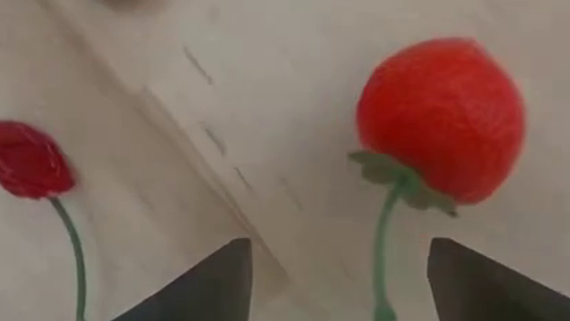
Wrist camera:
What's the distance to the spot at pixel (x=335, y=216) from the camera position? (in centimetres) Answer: Its depth is about 12.9 cm.
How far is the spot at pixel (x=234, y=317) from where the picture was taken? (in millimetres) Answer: 85 mm from the camera.
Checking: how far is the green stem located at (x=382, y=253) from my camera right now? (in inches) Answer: 5.0 in.
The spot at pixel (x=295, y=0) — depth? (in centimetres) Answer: 13.0 cm from the camera.
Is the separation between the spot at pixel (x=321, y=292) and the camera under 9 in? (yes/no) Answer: Yes.
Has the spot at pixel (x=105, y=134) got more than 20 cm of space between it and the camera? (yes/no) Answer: No.
